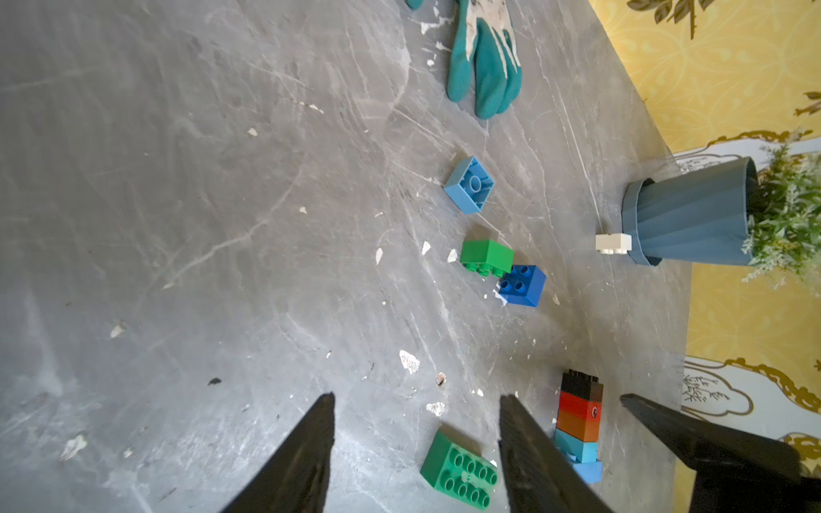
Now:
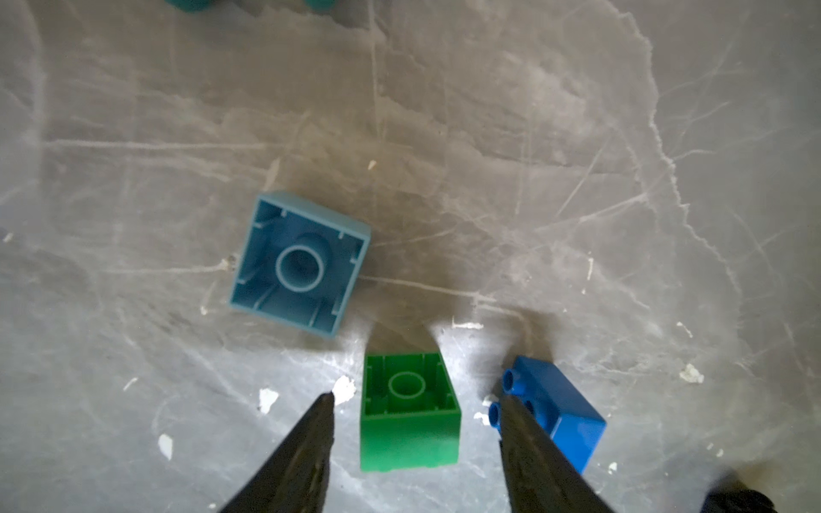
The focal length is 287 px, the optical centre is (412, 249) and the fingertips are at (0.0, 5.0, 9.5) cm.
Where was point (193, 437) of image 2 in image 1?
[391, 255]
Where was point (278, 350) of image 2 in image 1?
[436, 225]
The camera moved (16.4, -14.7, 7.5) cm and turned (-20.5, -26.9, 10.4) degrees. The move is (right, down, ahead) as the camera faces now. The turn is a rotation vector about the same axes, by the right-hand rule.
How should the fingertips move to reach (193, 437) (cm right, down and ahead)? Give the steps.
Match in image 1: (391, 255)
Lens distortion: small
With the camera's turn undone = (391, 255) rotated by (20.5, 26.9, -10.4) degrees = (527, 133)
Parallax in x = 527 - 193 = 334 px
Pixels from centre = 527 - 412 = 115 px
Depth = (focal length * move right - pixels from centre * move ahead) / parallax = (287 * 16.4 - 115 * 7.5) / 334 = (4706.8 - 862.5) / 334 = 3844.3 / 334 = 11.5 cm
Right of the camera ≈ -8.8 cm
Down from the camera ≈ 7.1 cm
Offset = (right, down, depth) - fingertips = (-8.8, 7.1, 11.5) - (0.0, 5.0, 9.5) = (-8.8, 2.1, 2.0) cm
If I closed now, would that point be between the fingertips? no
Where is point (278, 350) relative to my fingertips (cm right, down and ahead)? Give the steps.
Match in image 1: (436, 225)
Lens distortion: small
With the camera's turn undone = (436, 225) rotated by (20.5, 26.9, -10.4) degrees = (584, 76)
Parallax in x = 584 - 278 = 306 px
Pixels from centre = 584 - 412 = 172 px
Depth = (focal length * move right - pixels from centre * move ahead) / parallax = (287 * 16.4 - 172 * 7.5) / 306 = (4706.8 - 1290) / 306 = 3416.8 / 306 = 11.2 cm
Right of the camera ≈ -5.2 cm
Down from the camera ≈ 3.7 cm
Offset = (right, down, depth) - fingertips = (-5.2, 3.7, 11.2) - (0.0, 5.0, 9.5) = (-5.2, -1.3, 1.7) cm
If I closed now, would that point be between the fingertips? no
